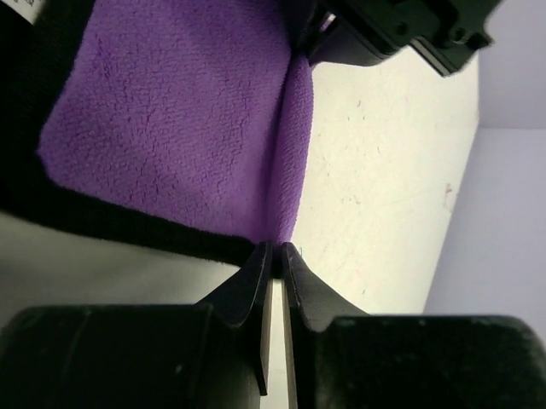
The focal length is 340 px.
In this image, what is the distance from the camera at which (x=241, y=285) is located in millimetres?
93

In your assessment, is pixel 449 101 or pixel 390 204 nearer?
pixel 390 204

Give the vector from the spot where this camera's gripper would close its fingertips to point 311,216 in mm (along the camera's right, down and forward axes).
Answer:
(24, -14, 88)

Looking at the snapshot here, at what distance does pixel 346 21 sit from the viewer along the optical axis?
110mm

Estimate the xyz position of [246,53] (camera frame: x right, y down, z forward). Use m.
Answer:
(-0.014, -0.066, 0.141)

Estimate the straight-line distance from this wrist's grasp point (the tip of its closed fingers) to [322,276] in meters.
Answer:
0.127

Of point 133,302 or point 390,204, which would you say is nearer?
point 133,302

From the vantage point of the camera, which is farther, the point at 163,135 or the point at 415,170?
the point at 415,170

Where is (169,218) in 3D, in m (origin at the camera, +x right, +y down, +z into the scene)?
(-0.043, 0.003, 0.129)

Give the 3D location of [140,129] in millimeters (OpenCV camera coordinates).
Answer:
(-47, -27, 114)

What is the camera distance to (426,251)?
0.542m

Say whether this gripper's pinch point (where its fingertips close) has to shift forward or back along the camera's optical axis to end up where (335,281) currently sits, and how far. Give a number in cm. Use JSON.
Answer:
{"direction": "forward", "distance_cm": 13.7}

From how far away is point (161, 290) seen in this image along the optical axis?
14.7 centimetres

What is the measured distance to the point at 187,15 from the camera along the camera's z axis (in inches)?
4.60

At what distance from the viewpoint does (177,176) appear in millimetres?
128

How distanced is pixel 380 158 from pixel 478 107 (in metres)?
0.539

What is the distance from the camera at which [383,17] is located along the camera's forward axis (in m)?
0.099

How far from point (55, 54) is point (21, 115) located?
1.9 cm

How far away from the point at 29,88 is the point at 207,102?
5.8 centimetres

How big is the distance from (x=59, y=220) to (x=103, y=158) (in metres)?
0.024

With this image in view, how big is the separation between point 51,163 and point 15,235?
1.03 inches

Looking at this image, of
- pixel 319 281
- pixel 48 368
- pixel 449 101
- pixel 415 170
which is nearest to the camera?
pixel 48 368

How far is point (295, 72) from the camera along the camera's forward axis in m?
0.164

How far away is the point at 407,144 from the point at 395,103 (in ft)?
0.211

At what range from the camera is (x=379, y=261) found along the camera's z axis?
0.365m

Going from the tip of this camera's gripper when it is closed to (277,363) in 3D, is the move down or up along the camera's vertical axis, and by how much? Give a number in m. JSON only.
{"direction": "down", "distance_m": 0.090}

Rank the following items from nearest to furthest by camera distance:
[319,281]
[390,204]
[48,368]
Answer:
[48,368] < [319,281] < [390,204]
